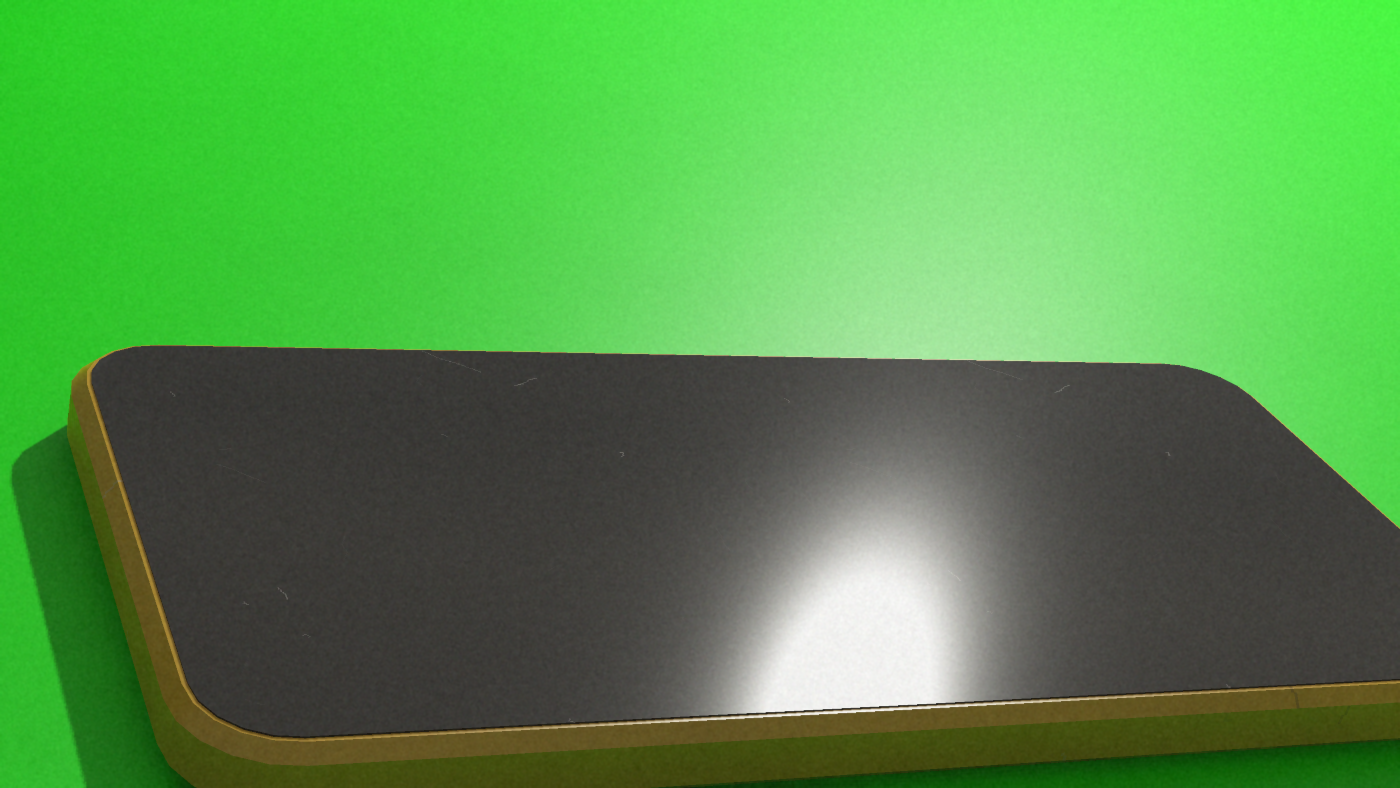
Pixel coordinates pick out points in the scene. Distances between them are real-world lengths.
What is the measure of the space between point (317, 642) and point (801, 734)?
4.7 cm

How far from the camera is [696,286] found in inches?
13.07

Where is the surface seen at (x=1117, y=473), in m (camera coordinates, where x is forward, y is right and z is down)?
(0.289, 0.051, 0.010)

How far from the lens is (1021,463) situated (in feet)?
0.937

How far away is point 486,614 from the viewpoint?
23.0cm

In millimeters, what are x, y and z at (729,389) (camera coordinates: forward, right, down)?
(286, 4, -1)

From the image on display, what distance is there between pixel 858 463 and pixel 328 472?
2.54 inches

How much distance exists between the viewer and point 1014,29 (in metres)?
0.481

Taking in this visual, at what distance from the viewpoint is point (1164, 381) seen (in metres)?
0.317

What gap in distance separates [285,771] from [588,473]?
64 mm

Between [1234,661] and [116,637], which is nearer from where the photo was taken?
[116,637]

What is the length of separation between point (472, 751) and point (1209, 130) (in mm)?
277

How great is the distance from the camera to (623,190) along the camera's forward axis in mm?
358

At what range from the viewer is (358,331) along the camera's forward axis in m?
0.297

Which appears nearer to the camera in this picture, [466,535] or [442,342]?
[466,535]

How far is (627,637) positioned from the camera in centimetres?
23.2

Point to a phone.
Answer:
(718, 566)

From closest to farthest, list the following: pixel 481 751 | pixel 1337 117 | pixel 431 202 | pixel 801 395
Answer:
1. pixel 481 751
2. pixel 801 395
3. pixel 431 202
4. pixel 1337 117
